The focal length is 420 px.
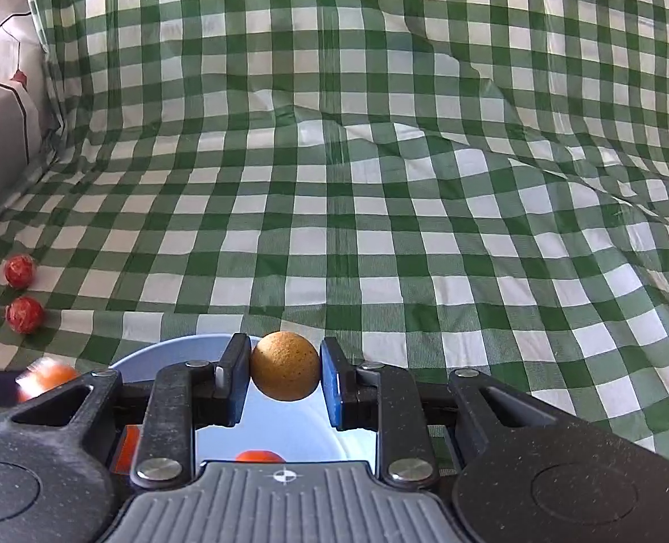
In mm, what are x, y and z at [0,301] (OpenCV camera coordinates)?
(-307, 34, 308)

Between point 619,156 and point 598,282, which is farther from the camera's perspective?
point 619,156

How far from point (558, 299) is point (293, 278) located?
24.1 centimetres

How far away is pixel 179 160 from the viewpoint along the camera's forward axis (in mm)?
486

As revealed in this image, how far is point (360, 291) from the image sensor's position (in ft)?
1.154

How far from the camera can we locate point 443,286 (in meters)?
0.357

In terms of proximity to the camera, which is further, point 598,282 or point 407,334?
point 598,282

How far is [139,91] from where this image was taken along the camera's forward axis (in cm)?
50.7

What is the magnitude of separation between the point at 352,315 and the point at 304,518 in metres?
0.284

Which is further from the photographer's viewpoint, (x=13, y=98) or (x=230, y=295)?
(x=13, y=98)

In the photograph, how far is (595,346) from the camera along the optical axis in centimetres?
30.7

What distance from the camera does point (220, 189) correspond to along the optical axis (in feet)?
1.468

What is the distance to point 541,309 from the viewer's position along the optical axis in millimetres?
342

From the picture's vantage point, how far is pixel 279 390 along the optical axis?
0.391 ft

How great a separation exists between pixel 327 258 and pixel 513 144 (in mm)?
310

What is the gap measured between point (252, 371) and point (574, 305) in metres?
0.332

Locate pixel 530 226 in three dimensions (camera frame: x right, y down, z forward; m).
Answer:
(0.207, -0.044, 0.416)
